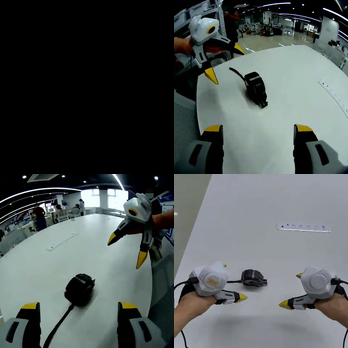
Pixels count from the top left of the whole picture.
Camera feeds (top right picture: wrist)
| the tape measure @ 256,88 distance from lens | 21.4 cm |
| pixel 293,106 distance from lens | 24.7 cm |
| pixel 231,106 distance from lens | 24.9 cm |
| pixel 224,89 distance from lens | 29.8 cm |
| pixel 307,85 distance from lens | 31.5 cm |
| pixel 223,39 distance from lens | 18.9 cm |
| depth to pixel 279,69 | 38.7 cm |
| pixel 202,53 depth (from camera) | 14.4 cm |
